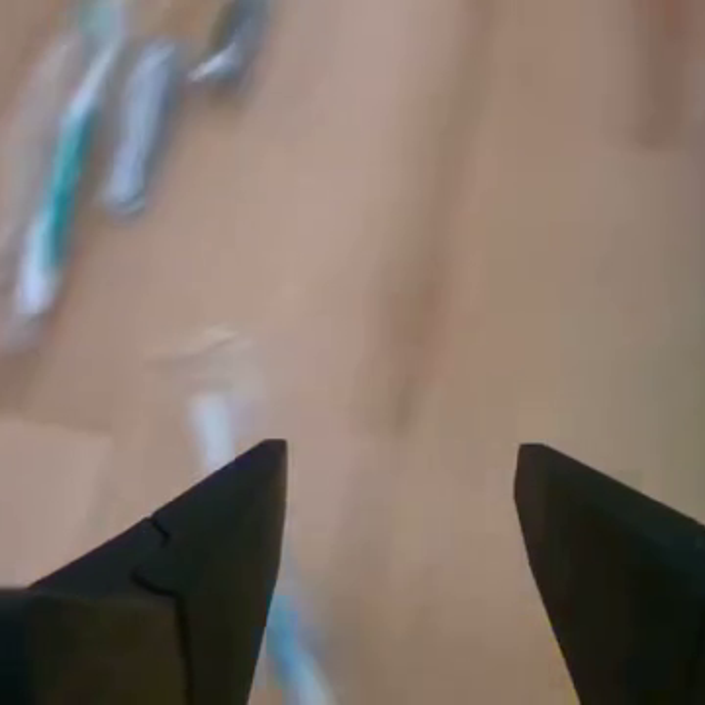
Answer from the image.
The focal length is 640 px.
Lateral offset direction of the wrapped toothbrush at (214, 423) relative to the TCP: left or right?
Left.
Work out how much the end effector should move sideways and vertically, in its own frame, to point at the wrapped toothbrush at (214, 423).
0.056 m left; 0.036 m down.
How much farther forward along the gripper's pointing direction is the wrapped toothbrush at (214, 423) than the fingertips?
0.087 m.
